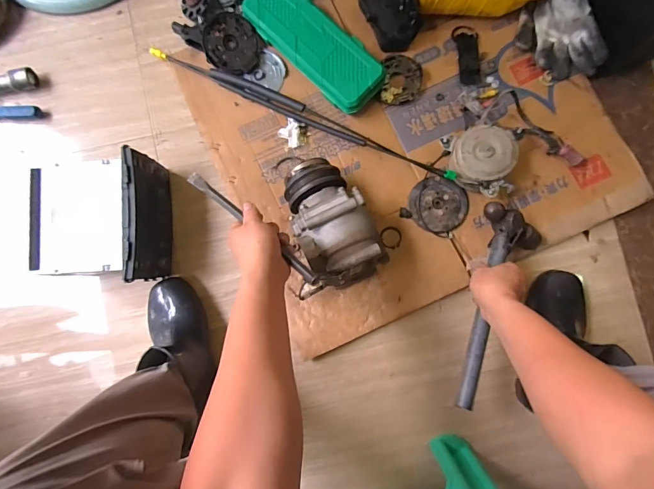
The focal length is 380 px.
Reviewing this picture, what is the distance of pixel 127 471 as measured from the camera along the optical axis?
0.290 meters

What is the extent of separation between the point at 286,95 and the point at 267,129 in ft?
0.249

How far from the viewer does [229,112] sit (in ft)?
2.358

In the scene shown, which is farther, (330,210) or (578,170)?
(578,170)

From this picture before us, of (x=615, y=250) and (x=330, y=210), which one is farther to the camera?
(x=615, y=250)

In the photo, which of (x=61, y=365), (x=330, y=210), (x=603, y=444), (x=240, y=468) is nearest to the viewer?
(x=240, y=468)

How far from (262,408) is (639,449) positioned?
0.305 m

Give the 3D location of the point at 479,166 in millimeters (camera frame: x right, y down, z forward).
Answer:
(255, -132, 657)

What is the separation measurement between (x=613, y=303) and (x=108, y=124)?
3.339 ft

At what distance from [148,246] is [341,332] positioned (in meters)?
0.358

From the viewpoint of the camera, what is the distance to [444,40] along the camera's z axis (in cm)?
73.4

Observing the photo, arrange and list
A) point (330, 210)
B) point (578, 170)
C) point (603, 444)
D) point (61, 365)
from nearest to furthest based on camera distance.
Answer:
1. point (603, 444)
2. point (330, 210)
3. point (61, 365)
4. point (578, 170)

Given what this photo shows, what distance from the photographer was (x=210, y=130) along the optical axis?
711mm

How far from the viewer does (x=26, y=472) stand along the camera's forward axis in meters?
0.259

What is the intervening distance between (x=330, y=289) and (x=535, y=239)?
1.192 ft

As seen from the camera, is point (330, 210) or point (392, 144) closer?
point (330, 210)

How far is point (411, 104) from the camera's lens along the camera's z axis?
0.732 m

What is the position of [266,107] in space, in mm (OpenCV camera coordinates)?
(-115, -257, 715)

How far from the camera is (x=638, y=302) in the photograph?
2.398 feet

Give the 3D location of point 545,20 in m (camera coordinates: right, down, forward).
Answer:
(0.402, -0.415, 0.730)

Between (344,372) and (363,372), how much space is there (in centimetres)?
3.4

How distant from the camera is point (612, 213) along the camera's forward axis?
71.0 centimetres

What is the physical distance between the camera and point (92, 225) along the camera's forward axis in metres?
0.651
